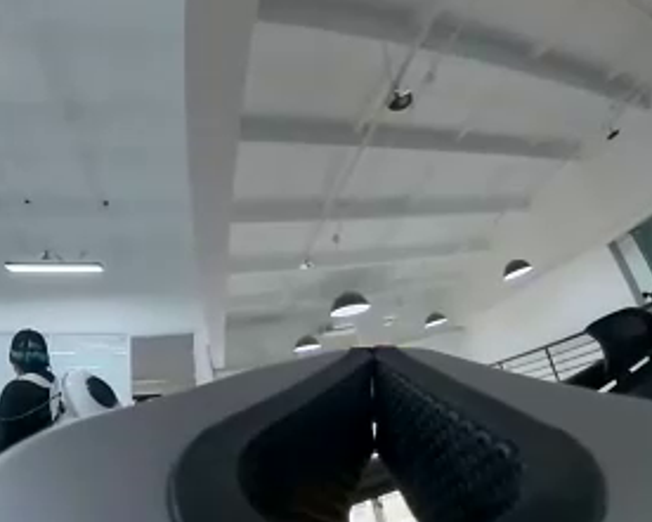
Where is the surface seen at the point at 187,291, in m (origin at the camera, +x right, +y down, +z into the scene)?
(-2.076, 0.501, 5.403)

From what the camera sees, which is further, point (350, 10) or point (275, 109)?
point (275, 109)

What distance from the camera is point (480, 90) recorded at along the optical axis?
11.004 feet

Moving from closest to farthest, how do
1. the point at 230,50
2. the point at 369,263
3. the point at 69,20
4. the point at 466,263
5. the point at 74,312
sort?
the point at 230,50 < the point at 69,20 < the point at 74,312 < the point at 369,263 < the point at 466,263

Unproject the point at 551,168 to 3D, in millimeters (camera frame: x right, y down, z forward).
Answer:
(3809, -1439, 5168)

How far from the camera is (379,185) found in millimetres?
4745

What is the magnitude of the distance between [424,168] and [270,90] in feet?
7.926

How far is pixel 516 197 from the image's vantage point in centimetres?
590.0

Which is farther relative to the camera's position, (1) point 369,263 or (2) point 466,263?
(2) point 466,263

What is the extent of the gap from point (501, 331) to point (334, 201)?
4781 mm

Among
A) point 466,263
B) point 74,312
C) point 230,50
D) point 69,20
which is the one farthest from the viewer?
point 466,263

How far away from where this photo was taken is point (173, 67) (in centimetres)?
256.1

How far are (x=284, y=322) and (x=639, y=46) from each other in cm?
764.6

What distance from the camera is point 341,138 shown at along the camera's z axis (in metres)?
3.629

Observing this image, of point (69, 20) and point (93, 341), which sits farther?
point (93, 341)

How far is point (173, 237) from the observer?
5.116 meters

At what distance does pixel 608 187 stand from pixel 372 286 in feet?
15.831

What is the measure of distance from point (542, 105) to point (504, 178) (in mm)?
1611

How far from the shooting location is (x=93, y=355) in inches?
183.80

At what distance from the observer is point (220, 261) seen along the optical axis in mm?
2473

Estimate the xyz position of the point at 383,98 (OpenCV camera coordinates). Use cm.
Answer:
(56.8, -163.8, 330.8)

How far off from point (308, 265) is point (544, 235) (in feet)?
14.251

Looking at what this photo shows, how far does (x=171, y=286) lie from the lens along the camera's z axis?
17.503ft
